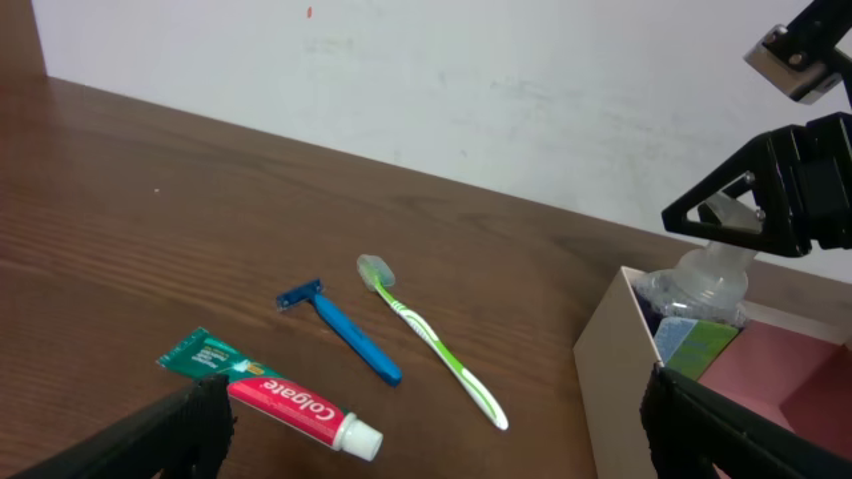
If things can only be pushed leftward in the camera's view, which of the soap bottle at column 696, row 292 or the toothpaste tube should be pushed to widen the gap between them?
The toothpaste tube.
Suppose the toothpaste tube and the soap bottle at column 696, row 292 swapped spots. In the image, which side of the toothpaste tube would the soap bottle at column 696, row 292 then be on: right or left?
Left.
